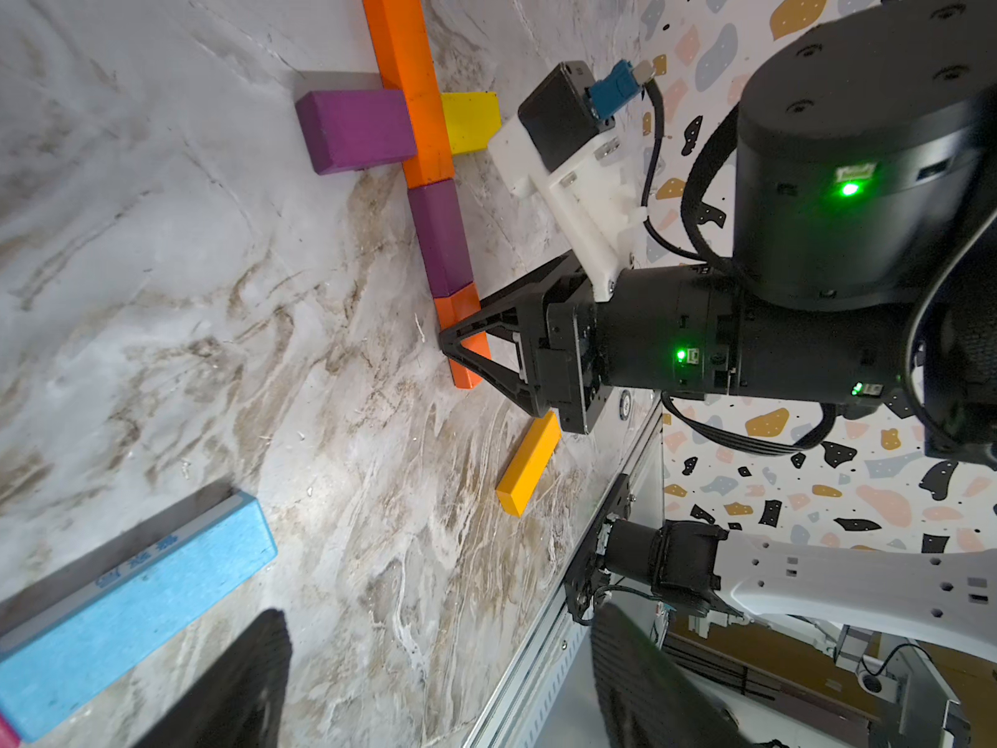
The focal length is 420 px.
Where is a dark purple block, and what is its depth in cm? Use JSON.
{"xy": [355, 126], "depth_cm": 19.5}
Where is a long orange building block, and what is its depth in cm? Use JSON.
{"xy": [430, 159], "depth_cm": 23.6}
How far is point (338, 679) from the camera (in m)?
0.232
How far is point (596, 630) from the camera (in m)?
0.090
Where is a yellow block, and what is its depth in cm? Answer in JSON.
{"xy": [471, 110], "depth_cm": 25.9}
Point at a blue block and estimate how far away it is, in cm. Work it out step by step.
Pixel: (60, 658)
Endpoints: (103, 574), (157, 648)
Size in pixels = sqrt((157 - 103)^2 + (648 - 574)^2) = 92 px
Real size ≈ 3.1 cm
Depth = focal length * real size / size in pixels = 420 * 3.1 / 92 = 14.2 cm
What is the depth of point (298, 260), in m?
0.194
